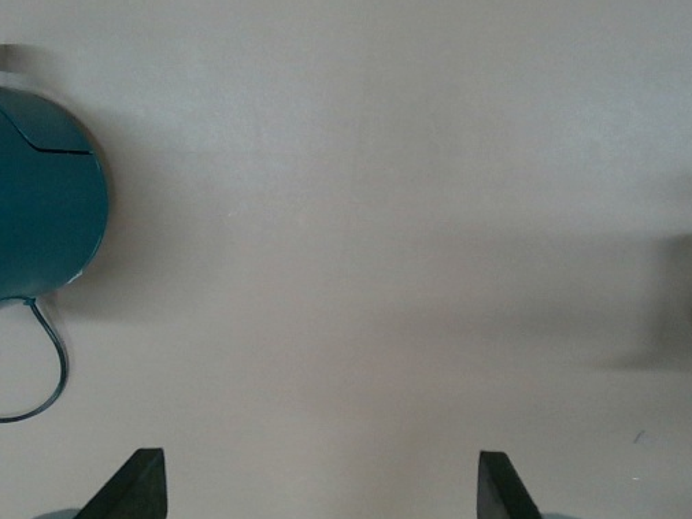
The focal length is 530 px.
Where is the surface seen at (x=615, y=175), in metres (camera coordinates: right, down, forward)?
(0.306, -0.094, 0.598)

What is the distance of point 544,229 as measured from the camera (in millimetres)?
608

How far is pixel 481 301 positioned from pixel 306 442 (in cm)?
27.7

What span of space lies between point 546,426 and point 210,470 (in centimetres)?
42.5

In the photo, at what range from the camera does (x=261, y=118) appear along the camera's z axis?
59.6cm

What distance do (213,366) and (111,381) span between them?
5.03 inches

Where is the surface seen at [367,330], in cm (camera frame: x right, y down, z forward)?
(2.6, 8.5, 63.0)

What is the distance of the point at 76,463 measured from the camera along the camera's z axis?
2.178 feet

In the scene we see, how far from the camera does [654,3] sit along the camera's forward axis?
570mm

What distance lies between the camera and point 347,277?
62.1 centimetres

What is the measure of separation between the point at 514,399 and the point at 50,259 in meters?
0.536

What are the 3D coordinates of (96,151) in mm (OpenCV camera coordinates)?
(-280, -121, 605)

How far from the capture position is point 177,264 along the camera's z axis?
2.045ft

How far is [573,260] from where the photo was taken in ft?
2.012

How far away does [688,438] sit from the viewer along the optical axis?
643 millimetres

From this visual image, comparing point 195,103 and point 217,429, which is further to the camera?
point 217,429

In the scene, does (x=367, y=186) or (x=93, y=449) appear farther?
(x=93, y=449)

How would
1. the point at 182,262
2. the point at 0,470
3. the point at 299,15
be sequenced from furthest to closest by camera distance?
1. the point at 0,470
2. the point at 182,262
3. the point at 299,15

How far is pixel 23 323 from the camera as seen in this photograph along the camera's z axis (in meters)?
0.636

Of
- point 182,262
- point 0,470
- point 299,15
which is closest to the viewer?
point 299,15

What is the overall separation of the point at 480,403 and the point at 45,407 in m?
0.537

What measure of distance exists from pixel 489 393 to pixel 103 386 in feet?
1.556
